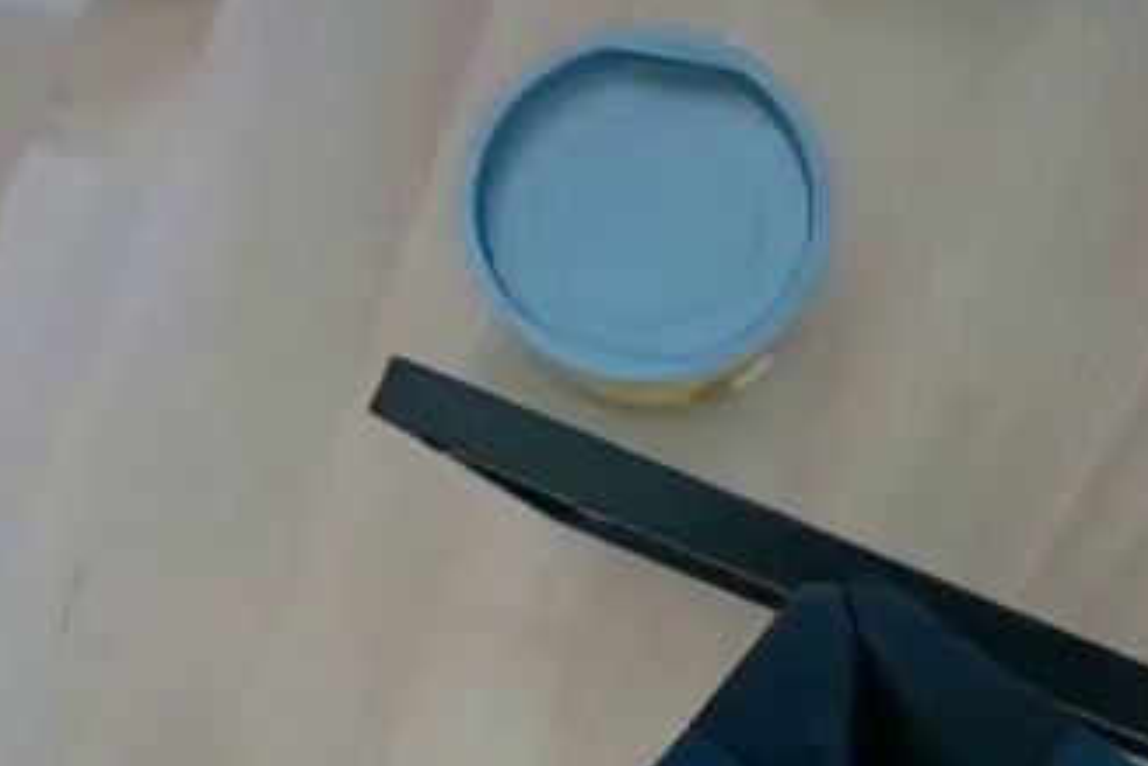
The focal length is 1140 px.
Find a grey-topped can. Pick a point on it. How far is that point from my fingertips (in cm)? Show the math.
Where the fingertips would meet: at (832, 632), depth ≈ 11.0 cm
Grey-topped can: at (645, 208), depth ≈ 20.3 cm
Forward = object depth - fingertip depth = 20.3 - 11.0 = 9.3 cm
Right of the fingertips ≈ -2.5 cm
Down from the fingertips ≈ -6.0 cm
Straight-line distance = sqrt(forward^2 + right^2 + down^2) = sqrt(9.3^2 + (-2.5)^2 + (-6.0)^2) = 11.3 cm
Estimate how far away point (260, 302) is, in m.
0.383
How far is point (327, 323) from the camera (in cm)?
38.1
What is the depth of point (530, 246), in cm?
20.0
